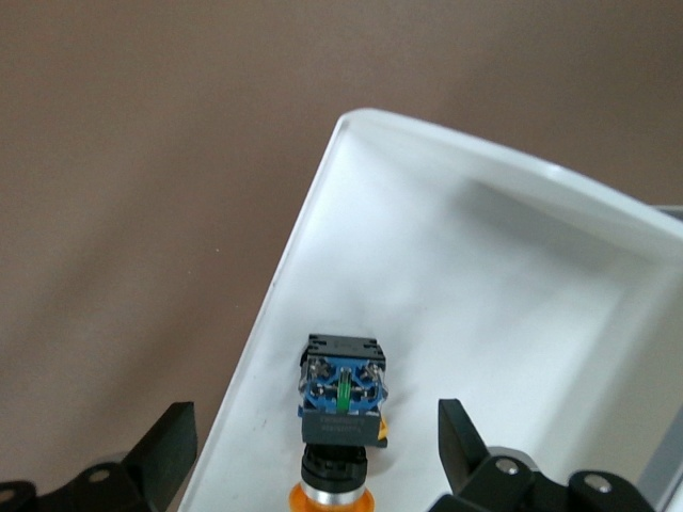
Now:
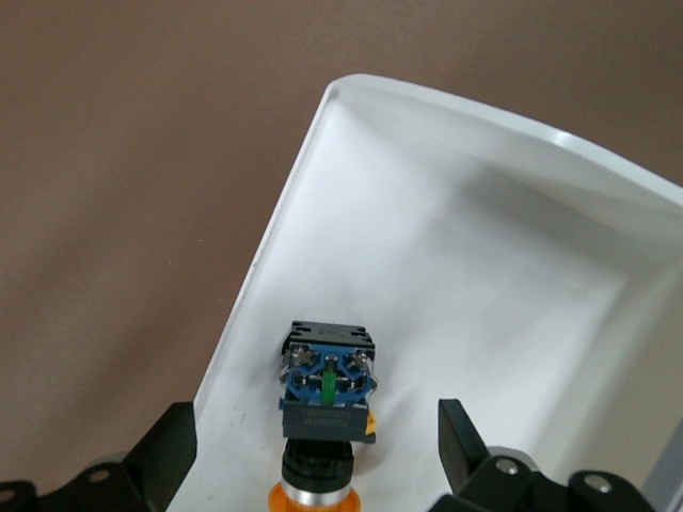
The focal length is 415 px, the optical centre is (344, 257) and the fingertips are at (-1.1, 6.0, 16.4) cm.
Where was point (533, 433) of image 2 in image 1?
[536, 434]
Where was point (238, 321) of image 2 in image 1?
[259, 335]
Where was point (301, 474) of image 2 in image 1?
[319, 475]
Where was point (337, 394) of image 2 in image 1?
[352, 402]
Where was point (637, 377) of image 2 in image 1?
[636, 380]
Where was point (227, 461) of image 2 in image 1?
[250, 463]
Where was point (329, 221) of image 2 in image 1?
[342, 242]
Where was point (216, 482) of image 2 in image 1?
[240, 483]
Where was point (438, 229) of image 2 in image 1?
[444, 247]
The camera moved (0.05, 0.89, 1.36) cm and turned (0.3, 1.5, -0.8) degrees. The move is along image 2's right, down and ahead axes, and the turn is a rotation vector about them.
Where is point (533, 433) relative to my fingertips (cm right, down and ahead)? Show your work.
In image 1: (536, 434)
Lens distortion: small, but the shift is too small to rely on once the turn is undone
Depth ≈ 19.9 cm
Right of the camera ≈ 9.2 cm
Down from the camera ≈ 8.6 cm
From the fingertips = (right, down, depth) - fingertips = (9.2, 8.6, 19.9) - (-1.1, 6.0, 16.4) = (10.3, 2.6, 3.5) cm
Would closing now pinch that exact spot? no
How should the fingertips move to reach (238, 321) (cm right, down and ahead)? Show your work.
In image 1: (259, 335)
Lens distortion: small
With the camera's turn undone = (259, 335) rotated by (-0.3, -1.5, 0.8) degrees = (246, 336)
Disparity in y = 336 - 321 = 15 px
Pixels from centre = 336 - 257 = 79 px
Depth = (focal length * move down - pixels from centre * move ahead) / disparity = (415 * 0.89 - 79 * 1.36) / 15 = (369.35 - 107.44) / 15 = 261.91 / 15 = 17.5 cm
Right of the camera = (x - centre x) * depth / focal length = (238 - 344) * 17.5 / 415 = -4.5 cm
Down from the camera = (y - centre y) * depth / focal length = (321 - 257) * 17.5 / 415 = 2.7 cm
From the fingertips = (right, down, depth) - fingertips = (-4.5, 2.7, 17.5) - (-1.1, 6.0, 16.4) = (-3.4, -3.3, 1.1) cm
Would closing now pinch that exact spot? no
